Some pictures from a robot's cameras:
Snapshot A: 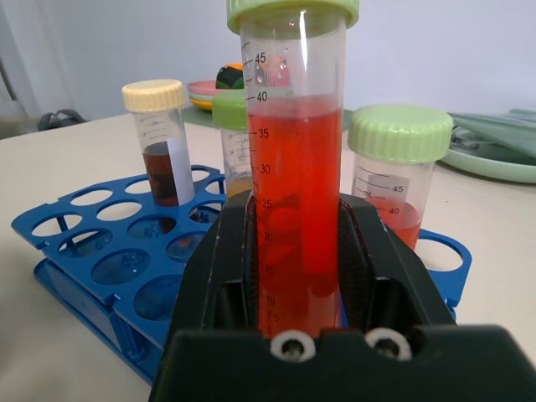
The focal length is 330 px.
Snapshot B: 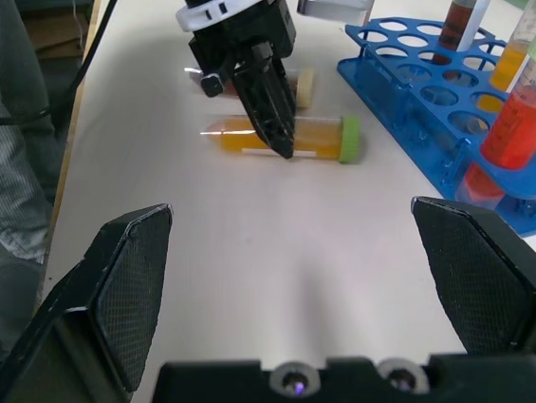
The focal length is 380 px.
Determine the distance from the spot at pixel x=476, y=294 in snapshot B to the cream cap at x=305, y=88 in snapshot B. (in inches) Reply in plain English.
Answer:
11.0 inches or so.
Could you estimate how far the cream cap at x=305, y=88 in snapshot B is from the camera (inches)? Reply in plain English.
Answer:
Roughly 12.9 inches from the viewpoint.
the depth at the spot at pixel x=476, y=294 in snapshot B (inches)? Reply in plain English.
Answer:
Close to 2.9 inches.
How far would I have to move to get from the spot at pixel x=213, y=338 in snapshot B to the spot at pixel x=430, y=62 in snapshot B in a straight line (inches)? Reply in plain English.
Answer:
11.5 inches
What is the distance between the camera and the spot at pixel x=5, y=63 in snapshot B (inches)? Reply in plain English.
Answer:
Roughly 28.4 inches.
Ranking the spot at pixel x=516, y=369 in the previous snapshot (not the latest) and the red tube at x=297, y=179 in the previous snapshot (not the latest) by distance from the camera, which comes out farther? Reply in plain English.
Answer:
The red tube at x=297, y=179 in the previous snapshot (not the latest), by depth.
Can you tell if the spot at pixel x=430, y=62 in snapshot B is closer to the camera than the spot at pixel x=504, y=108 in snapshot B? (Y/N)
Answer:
N
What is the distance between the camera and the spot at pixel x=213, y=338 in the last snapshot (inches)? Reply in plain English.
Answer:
The spot at pixel x=213, y=338 in the last snapshot sits about 7.4 inches away.
